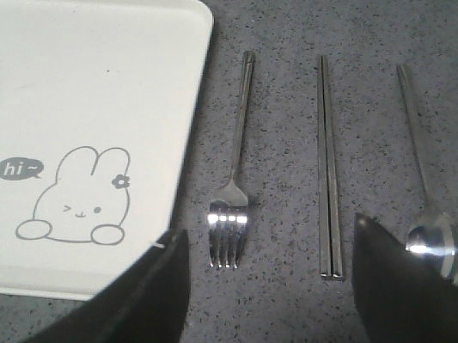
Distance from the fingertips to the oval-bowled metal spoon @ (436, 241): 7.3 inches.
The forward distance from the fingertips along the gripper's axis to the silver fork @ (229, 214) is 5.7 inches.
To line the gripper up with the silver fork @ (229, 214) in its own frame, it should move 1.1 inches to the left and 2.8 inches down.
